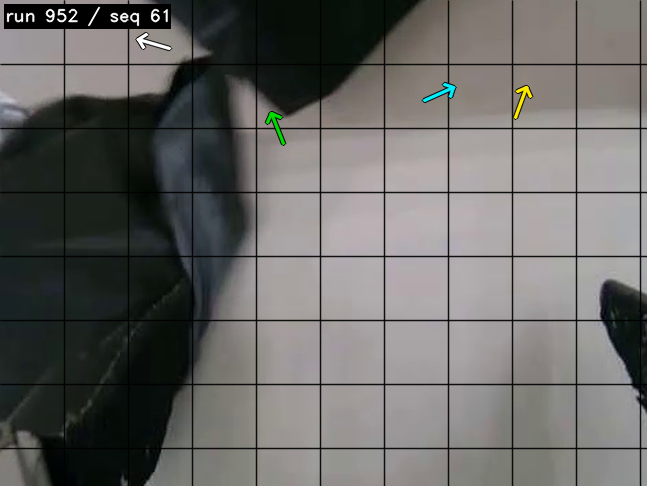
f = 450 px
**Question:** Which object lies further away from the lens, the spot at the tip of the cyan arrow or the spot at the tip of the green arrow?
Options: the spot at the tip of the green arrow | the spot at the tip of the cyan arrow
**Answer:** the spot at the tip of the green arrow

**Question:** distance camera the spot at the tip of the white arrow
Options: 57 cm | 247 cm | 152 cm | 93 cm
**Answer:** 57 cm

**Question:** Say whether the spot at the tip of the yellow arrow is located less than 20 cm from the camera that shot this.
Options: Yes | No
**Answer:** No

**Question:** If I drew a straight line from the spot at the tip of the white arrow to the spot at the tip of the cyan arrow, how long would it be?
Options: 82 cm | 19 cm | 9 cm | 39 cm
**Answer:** 39 cm

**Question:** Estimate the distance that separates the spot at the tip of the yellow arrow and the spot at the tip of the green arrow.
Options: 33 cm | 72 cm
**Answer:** 33 cm

